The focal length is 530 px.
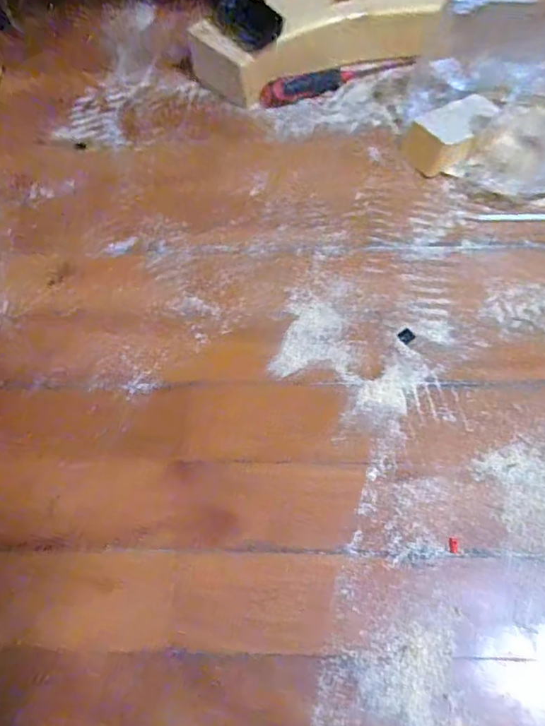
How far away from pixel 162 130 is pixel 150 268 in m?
0.234

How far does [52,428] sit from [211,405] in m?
0.176

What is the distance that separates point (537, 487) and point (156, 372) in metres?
0.421

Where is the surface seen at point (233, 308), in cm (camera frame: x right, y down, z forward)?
(-4.6, -6.3, 62.7)

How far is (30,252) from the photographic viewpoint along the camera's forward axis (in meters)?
0.660

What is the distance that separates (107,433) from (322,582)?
10.95 inches

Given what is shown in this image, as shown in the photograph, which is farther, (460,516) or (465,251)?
(465,251)

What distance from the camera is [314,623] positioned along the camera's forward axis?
0.480 meters

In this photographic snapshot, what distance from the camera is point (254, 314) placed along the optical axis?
24.52 inches

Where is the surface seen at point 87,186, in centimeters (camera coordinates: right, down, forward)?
(-24.2, -22.9, 71.4)

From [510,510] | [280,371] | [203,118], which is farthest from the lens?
[203,118]

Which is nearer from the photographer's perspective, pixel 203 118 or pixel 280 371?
pixel 280 371

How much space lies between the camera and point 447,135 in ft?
2.244

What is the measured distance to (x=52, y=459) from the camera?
0.564 meters

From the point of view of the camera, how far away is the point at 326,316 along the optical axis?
24.18 inches

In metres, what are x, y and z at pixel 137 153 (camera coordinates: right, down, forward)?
(-0.183, -0.282, 0.741)

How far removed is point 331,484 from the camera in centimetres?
53.2

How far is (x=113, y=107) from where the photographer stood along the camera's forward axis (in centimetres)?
78.6

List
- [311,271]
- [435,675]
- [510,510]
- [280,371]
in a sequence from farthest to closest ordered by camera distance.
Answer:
[311,271] > [280,371] > [510,510] > [435,675]

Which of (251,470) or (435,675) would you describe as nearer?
(435,675)

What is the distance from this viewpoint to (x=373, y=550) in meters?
0.500

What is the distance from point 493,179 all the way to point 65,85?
2.013ft

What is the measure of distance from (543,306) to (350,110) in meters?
0.378
